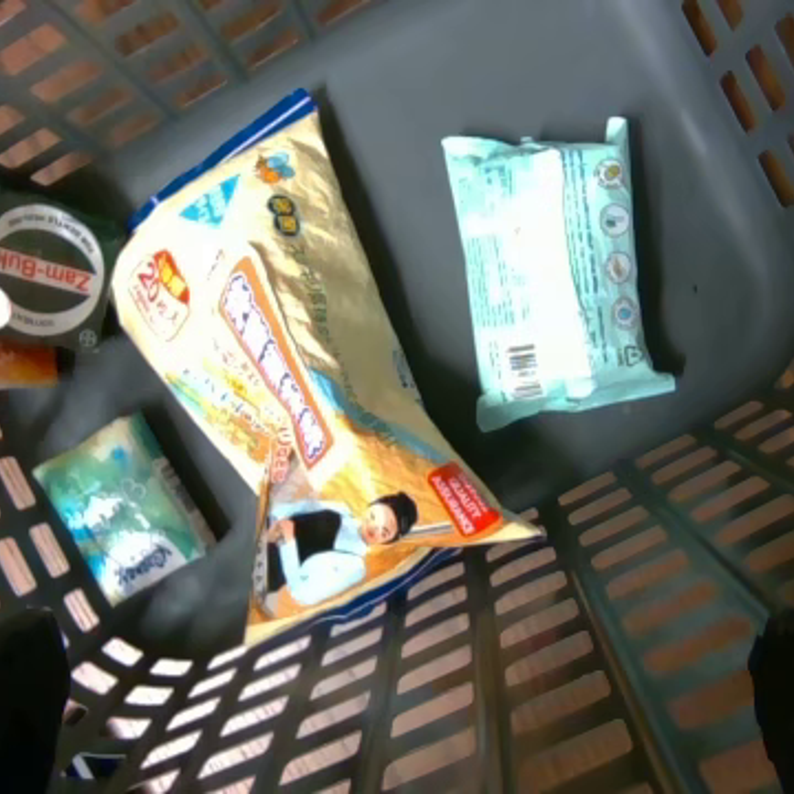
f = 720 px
<question>If the camera pans steadily, which direction, left or right, keeps the green packet at pixel [541, 195] in view the longest? Answer in JSON.</question>
<answer>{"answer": "right"}</answer>
<question>A stop to keep the green packet at pixel [541, 195] from being dragged toward the gripper should go on which side of the green packet at pixel [541, 195], left or right, in the camera's view? Answer in JSON.</question>
<answer>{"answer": "left"}</answer>
